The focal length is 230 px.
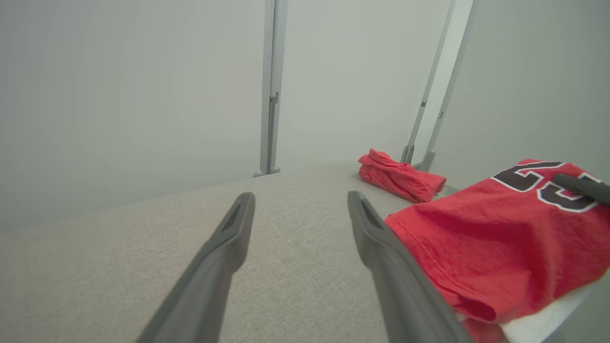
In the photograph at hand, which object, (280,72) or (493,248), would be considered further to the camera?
(280,72)

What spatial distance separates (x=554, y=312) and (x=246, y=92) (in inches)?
28.78

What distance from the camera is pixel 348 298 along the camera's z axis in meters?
0.225

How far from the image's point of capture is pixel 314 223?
32.8 cm

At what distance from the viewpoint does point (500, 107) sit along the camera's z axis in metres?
0.975

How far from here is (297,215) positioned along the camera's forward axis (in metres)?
0.343

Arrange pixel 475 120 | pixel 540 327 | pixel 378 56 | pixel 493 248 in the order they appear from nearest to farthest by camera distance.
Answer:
1. pixel 540 327
2. pixel 493 248
3. pixel 378 56
4. pixel 475 120

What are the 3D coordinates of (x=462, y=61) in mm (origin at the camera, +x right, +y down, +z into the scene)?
(741, -568, 1060)

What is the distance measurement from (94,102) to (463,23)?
1423mm

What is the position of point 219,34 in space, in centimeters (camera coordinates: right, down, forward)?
(-21.1, -37.1, 57.4)

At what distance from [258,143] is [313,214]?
0.483m

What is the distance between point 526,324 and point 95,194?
2.528 feet

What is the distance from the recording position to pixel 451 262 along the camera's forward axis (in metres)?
0.245

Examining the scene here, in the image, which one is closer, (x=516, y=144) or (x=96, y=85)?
(x=96, y=85)

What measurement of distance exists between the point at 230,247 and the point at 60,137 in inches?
24.39

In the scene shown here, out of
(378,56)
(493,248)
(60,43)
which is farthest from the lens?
(378,56)

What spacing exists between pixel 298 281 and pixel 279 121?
0.640 m

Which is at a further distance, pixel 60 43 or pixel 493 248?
pixel 60 43

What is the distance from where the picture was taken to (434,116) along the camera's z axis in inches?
47.53

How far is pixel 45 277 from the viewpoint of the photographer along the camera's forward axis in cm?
20.4

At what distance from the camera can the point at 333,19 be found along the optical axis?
74.9 cm

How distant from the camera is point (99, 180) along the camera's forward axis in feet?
1.724

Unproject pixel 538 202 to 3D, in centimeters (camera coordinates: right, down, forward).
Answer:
(22.9, 2.0, 21.9)
